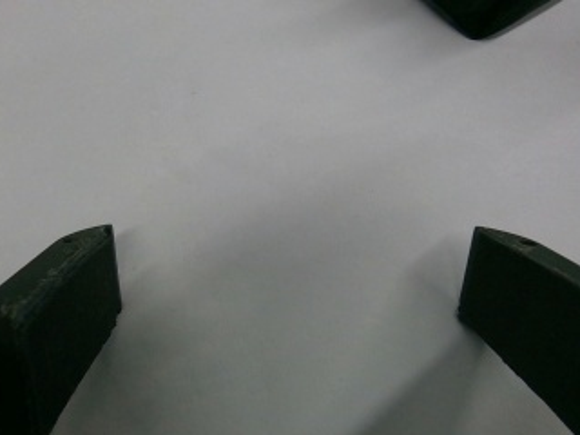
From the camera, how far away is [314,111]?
0.134 meters

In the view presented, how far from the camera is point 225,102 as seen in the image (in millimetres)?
134

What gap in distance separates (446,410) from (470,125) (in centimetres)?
8.8

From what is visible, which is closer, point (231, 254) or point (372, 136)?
point (231, 254)

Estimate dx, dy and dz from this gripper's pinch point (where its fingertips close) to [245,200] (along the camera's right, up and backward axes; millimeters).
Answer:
(-13, 13, -3)

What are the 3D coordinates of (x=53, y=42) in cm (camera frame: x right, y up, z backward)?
(-9.1, 6.7, -14.3)

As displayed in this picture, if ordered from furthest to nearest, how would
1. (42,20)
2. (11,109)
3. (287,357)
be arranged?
(42,20) > (11,109) > (287,357)

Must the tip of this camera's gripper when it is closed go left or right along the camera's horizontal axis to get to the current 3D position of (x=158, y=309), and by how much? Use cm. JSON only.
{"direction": "left", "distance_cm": 3.4}

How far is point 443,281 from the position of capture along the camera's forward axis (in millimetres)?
110

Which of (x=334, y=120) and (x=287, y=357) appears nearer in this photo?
(x=287, y=357)

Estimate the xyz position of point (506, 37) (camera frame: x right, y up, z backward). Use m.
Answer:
(0.081, 0.068, -0.156)

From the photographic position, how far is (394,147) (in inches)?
5.08

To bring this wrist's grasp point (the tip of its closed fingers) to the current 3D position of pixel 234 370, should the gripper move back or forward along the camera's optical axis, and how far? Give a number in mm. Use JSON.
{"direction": "back", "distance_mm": 18}

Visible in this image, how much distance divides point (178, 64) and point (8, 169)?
68mm

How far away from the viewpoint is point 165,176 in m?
0.119

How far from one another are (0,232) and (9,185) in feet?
0.053

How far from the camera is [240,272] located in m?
0.107

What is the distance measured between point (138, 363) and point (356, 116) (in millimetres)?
100

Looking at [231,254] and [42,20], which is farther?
[42,20]

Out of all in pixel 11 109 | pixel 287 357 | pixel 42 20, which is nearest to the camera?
pixel 287 357

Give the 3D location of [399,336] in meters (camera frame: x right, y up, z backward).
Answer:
(0.028, -0.030, -0.103)

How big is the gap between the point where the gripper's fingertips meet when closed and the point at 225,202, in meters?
0.023

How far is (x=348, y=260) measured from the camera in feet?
0.364

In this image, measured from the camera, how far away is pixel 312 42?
149 mm

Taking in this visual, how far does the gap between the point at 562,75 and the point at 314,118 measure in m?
0.092

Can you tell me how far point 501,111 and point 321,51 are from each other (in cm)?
6.5

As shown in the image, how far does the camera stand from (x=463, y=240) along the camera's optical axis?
0.116 meters
